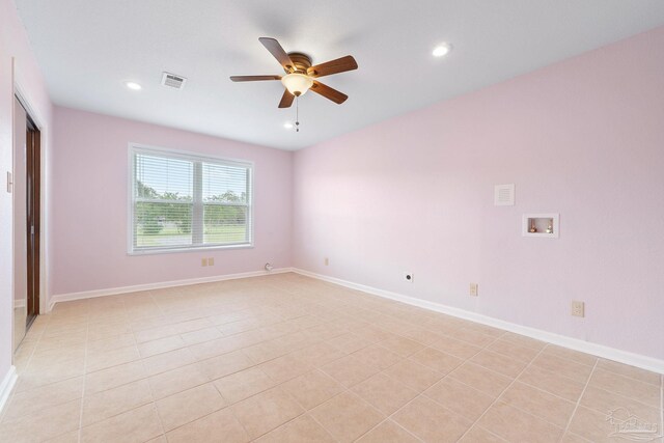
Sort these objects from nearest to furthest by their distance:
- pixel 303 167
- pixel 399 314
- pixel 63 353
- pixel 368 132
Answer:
pixel 63 353 < pixel 399 314 < pixel 368 132 < pixel 303 167

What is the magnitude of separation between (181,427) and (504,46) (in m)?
3.43

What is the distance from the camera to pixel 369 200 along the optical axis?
4.28m

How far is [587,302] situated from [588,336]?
0.28 meters

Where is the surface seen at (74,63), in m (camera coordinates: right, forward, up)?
(-2.40, 2.61, 1.47)

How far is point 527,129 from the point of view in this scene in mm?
2695

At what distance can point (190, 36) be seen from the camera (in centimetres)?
221

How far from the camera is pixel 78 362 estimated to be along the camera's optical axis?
6.95 feet

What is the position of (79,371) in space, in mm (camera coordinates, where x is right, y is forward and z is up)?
(-1794, 1989, -1069)

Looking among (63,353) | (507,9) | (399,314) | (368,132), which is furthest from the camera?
(368,132)

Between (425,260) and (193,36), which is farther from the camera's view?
(425,260)

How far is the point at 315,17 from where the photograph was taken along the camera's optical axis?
1969 mm

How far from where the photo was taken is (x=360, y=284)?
14.4 ft

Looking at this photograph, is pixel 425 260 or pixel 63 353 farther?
pixel 425 260

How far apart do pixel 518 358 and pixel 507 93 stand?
2.46 metres

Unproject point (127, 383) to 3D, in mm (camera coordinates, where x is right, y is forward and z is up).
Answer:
(-1364, 1864, -1077)

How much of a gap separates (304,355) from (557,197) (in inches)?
103

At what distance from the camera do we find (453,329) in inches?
112

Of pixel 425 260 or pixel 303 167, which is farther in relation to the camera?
pixel 303 167

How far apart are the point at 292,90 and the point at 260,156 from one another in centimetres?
317

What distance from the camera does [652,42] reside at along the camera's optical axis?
2.08 meters

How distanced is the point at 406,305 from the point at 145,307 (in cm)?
323

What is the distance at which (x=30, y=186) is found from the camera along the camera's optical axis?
2.86 metres
